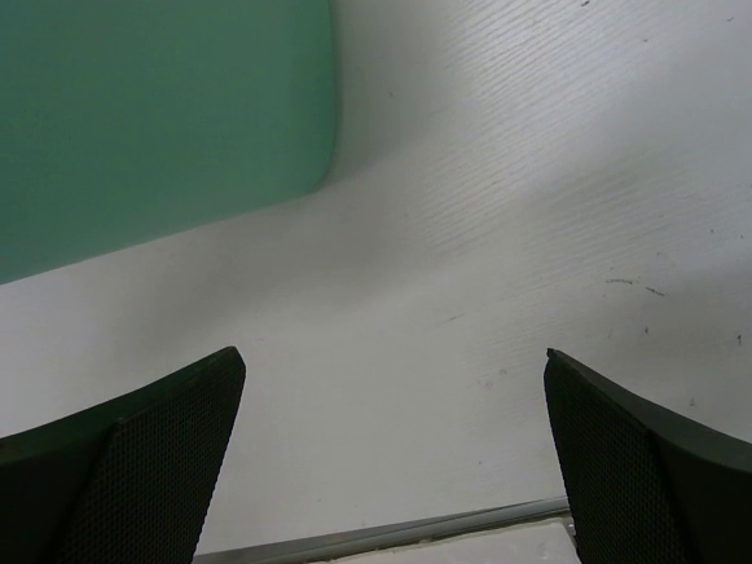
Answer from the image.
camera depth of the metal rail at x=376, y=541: 46.0 centimetres
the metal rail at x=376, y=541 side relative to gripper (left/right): left
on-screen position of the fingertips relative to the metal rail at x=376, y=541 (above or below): above
